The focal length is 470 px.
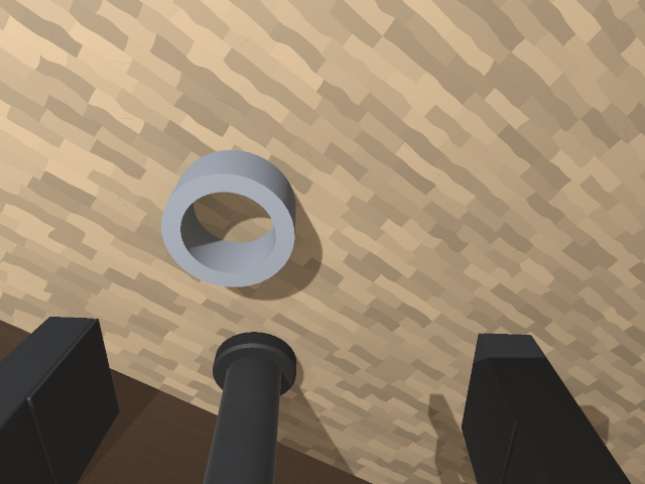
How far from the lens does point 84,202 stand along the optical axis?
1.347 ft

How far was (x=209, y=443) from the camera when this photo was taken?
191.1 cm

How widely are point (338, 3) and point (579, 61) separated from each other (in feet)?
0.622

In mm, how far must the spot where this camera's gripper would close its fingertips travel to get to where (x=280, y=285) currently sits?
372

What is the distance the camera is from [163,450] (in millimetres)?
1928

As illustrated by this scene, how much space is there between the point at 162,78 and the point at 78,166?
0.361 ft

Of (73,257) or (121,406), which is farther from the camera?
(121,406)

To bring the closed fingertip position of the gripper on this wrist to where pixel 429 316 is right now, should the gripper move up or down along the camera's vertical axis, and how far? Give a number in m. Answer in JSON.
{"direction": "down", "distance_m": 0.051}

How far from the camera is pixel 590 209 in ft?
1.399

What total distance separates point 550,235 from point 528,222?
0.028 metres

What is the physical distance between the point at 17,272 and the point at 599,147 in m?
0.539

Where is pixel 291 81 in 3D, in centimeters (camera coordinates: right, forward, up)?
(-2.4, 36.0, 12.4)

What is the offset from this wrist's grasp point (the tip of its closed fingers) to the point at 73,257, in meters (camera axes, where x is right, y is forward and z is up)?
(-0.228, 0.347, 0.012)

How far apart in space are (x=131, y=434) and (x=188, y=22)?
190.9cm

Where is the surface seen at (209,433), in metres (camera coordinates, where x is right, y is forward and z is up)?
(-0.454, 1.876, -0.766)

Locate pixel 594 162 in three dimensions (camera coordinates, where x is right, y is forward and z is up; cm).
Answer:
(23.3, 40.2, 6.8)

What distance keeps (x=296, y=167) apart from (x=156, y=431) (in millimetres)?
1792

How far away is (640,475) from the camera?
0.657m

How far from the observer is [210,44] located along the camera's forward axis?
345 mm

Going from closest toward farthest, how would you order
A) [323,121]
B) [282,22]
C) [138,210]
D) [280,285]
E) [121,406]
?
[282,22], [323,121], [138,210], [280,285], [121,406]

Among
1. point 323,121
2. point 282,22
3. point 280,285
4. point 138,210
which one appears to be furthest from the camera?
point 280,285

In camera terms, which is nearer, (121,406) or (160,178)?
(160,178)

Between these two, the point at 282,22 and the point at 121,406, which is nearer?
the point at 282,22

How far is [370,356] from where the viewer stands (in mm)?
520

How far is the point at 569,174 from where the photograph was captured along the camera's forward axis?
0.408 meters

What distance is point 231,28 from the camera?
0.339 m
